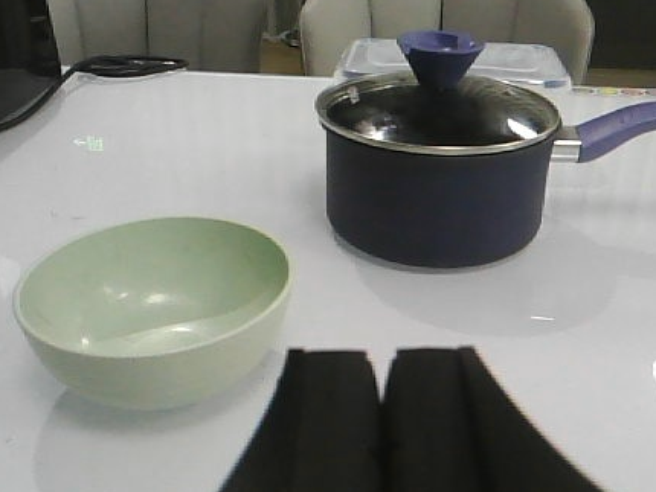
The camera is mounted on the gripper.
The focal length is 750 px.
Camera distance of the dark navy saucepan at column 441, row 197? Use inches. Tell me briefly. About 18.4in from the camera.
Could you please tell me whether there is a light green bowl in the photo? Yes, there is.
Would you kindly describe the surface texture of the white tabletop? The tabletop is smooth and glossy, with visible reflections.
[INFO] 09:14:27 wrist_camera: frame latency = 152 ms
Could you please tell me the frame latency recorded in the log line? The recorded frame latency is 152 ms.
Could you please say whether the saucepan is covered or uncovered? The saucepan is covered with a lid.
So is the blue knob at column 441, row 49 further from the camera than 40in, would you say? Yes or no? No.
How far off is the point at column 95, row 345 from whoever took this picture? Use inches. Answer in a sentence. It's roughly 16.8in from the lens.
